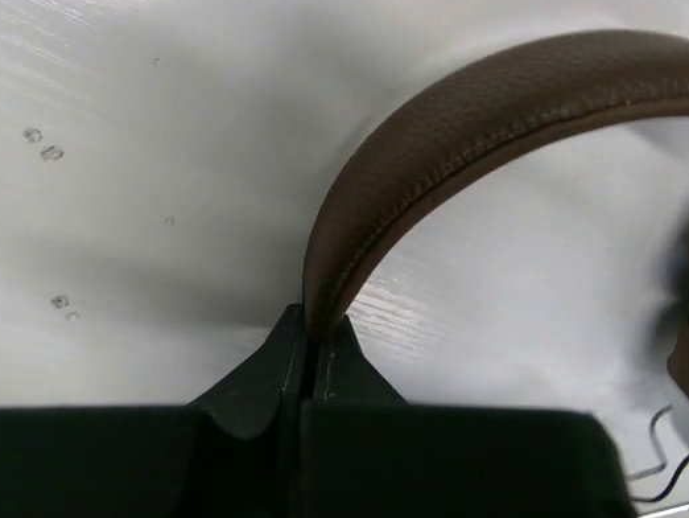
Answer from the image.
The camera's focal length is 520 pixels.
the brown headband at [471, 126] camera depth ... 9.7 cm.
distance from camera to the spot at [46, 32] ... 10.4 cm.
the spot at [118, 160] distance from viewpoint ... 11.8 cm.
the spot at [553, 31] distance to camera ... 13.2 cm.
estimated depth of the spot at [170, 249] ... 13.0 cm.
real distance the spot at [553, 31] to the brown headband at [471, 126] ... 5.7 cm.
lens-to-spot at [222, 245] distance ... 13.3 cm.
